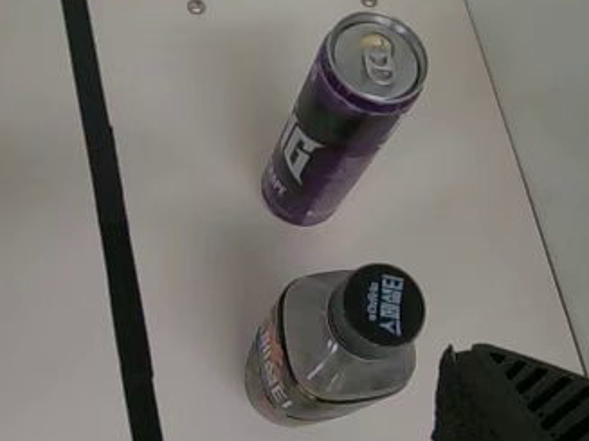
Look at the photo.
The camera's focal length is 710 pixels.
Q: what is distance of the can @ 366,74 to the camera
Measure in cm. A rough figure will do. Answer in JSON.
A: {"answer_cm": 36}
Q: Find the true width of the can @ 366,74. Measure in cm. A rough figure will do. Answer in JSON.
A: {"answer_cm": 5}
